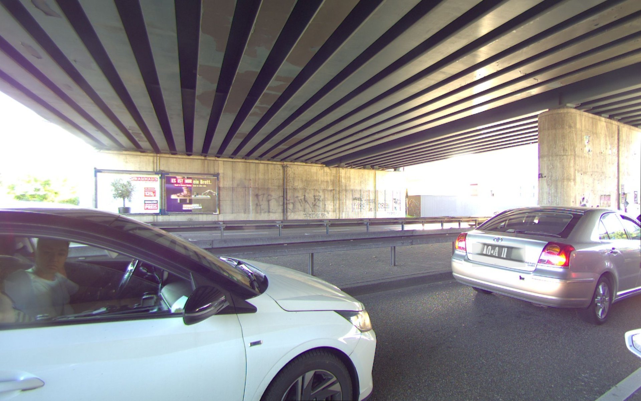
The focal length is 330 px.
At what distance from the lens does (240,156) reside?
26.0 metres

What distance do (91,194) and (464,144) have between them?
24556mm

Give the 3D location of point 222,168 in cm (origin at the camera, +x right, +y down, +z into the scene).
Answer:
(-763, -248, 2500)

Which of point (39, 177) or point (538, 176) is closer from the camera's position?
point (538, 176)

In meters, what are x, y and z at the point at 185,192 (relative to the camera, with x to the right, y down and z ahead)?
(-9.90, -0.72, 23.64)

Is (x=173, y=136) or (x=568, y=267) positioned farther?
(x=173, y=136)

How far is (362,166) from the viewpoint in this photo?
105 feet

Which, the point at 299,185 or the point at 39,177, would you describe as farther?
the point at 39,177

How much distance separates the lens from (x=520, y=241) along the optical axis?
420cm

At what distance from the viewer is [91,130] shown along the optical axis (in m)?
17.5

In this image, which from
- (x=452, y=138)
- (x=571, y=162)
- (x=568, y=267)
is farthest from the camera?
(x=452, y=138)

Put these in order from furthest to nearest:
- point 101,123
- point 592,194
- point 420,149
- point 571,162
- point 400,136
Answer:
1. point 420,149
2. point 400,136
3. point 101,123
4. point 592,194
5. point 571,162

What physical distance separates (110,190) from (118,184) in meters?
0.60

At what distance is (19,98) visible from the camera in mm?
12044

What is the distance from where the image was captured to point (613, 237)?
4633mm

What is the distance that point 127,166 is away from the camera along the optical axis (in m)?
21.8

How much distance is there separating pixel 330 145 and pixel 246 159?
761cm

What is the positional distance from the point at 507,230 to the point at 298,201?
2427 centimetres

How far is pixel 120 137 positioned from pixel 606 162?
2445cm

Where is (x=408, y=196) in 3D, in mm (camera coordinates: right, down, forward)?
(9972, -725, 38316)

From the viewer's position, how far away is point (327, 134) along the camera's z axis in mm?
20053

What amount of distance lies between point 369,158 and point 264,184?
9734 mm

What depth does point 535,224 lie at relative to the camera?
4.43m
